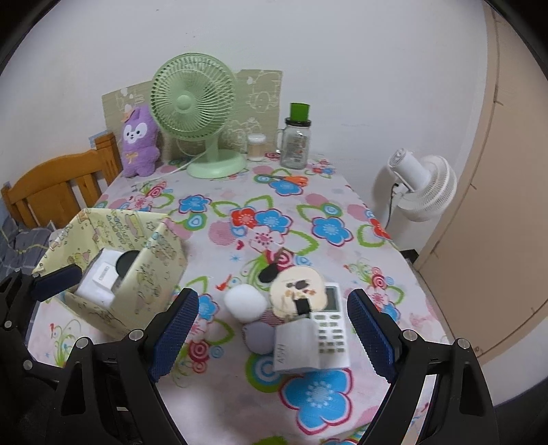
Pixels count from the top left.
How far does the camera sit from the yellow box at (113,270)?
24.8 cm.
depth check: the spot at (250,127) vs the remote at (331,322), which is farther
The spot at (250,127).
Does the spot at (358,303) fall at a range of less than 6 cm from the camera?
No.
What's the range from the camera to the spot at (120,100)?
43.8 cm.
Quick one: depth of the spot at (248,107)?
56.6 cm.
